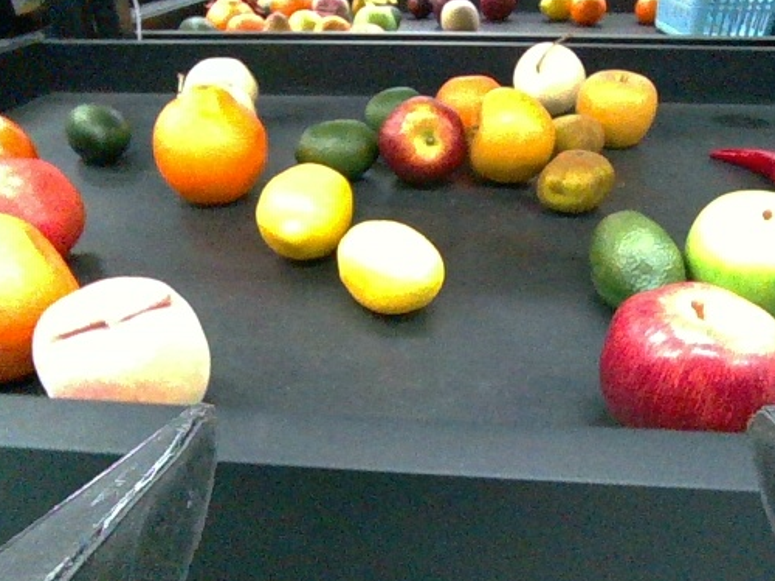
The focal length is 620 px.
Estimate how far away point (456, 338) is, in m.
0.385
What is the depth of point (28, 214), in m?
0.407
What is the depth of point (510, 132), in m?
0.566
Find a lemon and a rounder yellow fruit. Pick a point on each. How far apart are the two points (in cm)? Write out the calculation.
Lemon: at (392, 264), depth ≈ 38.7 cm
Rounder yellow fruit: at (306, 209), depth ≈ 44.4 cm
Offset in the image plane ≈ 7.7 cm
Depth offset = 44.4 − 38.7 = 5.7 cm
Distance = √(offset in the image plane² + depth offset²) = √(7.7² + 5.7²) = 9.6 cm
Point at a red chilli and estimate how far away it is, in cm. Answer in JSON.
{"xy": [769, 171], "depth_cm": 59.5}
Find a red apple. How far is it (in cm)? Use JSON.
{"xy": [695, 354], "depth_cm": 25.4}
